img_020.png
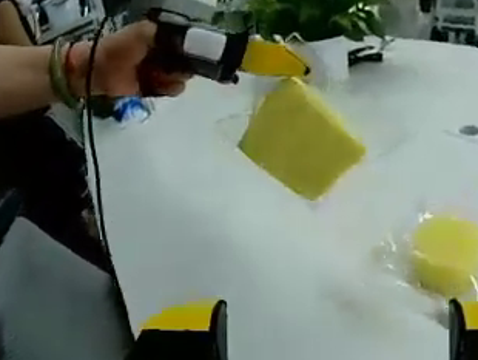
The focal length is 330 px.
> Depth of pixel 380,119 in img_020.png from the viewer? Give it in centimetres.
I'd say 59.3cm.
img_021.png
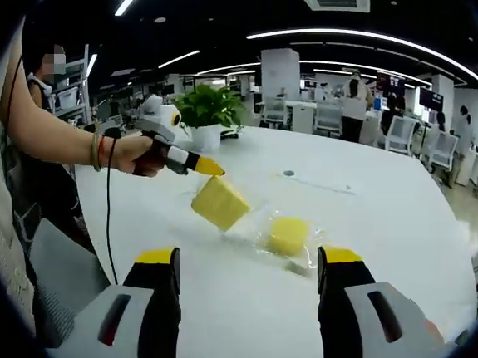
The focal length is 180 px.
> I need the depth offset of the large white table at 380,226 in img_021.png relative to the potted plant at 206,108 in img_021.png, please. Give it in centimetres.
That's about -41.3cm.
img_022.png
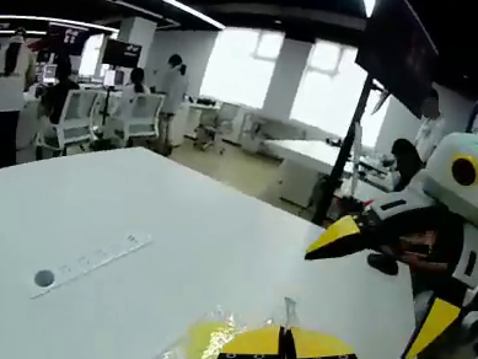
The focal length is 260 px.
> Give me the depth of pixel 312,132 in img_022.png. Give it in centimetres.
Roughly 476.9cm.
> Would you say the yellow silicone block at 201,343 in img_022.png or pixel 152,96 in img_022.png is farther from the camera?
The more distant is pixel 152,96 in img_022.png.
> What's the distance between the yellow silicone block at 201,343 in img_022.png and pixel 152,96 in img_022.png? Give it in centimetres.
roughly 302.3cm
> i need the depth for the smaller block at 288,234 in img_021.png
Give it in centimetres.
31.2cm, roughly.
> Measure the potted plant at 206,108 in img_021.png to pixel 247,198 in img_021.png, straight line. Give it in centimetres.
I'd say 47.4cm.
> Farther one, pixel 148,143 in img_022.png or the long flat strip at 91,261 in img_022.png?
Farther: pixel 148,143 in img_022.png
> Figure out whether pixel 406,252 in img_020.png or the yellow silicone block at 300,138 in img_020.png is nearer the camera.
The yellow silicone block at 300,138 in img_020.png.
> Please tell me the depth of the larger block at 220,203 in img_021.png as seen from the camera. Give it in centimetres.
Maybe 30.3cm.
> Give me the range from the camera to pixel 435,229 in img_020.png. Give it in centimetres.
Looks like 29.0cm.
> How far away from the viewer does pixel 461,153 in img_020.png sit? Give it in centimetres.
Estimated at 42.4cm.
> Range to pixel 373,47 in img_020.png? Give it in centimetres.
The camera is 97.3cm from pixel 373,47 in img_020.png.
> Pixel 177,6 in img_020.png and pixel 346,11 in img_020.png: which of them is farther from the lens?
Pixel 346,11 in img_020.png is the farther one.
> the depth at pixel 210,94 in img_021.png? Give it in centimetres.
It's about 72.5cm away.
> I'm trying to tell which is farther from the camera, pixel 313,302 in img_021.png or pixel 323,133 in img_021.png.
Pixel 323,133 in img_021.png is further.
